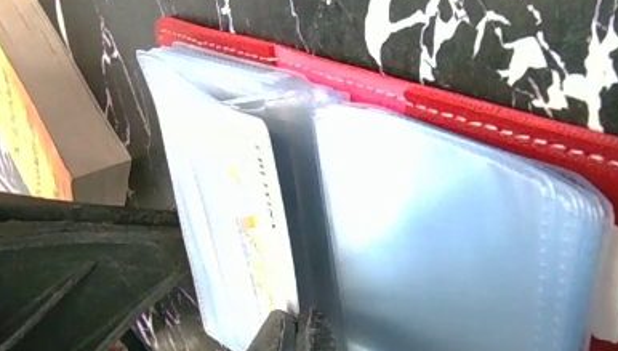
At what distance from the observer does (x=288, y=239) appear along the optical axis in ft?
0.478

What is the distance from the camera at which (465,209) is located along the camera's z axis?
0.366ft

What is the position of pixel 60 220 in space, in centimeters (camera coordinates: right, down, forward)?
(-7.7, 1.4, 21.6)

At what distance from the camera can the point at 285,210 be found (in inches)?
5.68

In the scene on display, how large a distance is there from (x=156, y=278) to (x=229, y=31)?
89 mm

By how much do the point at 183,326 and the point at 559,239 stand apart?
0.742 feet

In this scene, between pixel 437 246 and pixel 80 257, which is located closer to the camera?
pixel 437 246

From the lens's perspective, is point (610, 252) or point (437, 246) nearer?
point (610, 252)

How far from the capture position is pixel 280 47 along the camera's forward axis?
153 millimetres

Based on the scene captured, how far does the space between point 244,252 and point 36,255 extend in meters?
0.076

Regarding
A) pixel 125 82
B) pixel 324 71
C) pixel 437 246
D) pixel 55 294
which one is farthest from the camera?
pixel 125 82

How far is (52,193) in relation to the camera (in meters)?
0.311

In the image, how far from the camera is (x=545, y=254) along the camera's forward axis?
0.329 ft

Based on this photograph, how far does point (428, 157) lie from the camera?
116mm

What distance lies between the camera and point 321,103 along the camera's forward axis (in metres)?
0.139

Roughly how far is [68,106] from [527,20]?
213 millimetres

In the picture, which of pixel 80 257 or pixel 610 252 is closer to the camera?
pixel 610 252

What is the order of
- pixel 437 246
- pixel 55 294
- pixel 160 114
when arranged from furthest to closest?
1. pixel 55 294
2. pixel 160 114
3. pixel 437 246

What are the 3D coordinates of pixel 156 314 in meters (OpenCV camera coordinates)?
(-0.073, 0.067, 0.329)

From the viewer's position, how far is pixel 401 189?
0.403ft

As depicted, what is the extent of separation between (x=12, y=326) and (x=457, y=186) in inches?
6.01

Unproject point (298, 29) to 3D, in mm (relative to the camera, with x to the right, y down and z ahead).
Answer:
(-2, -30, 148)
